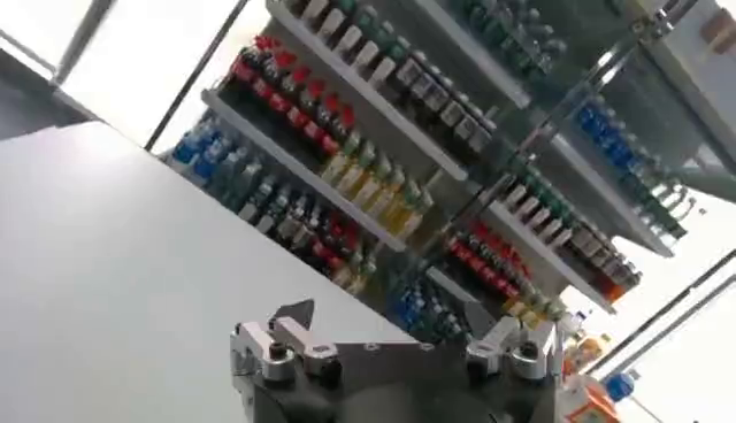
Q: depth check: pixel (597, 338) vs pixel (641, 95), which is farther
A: Pixel (641, 95)
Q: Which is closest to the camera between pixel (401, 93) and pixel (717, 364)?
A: Pixel (401, 93)
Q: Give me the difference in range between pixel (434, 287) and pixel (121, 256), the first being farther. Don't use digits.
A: One hundred thirty-five centimetres
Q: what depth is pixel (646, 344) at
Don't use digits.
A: Two hundred fifty-five centimetres
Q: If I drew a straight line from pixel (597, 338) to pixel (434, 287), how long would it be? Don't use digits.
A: Sixty-six centimetres
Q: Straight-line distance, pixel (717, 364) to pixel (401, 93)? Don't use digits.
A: Three hundred seven centimetres
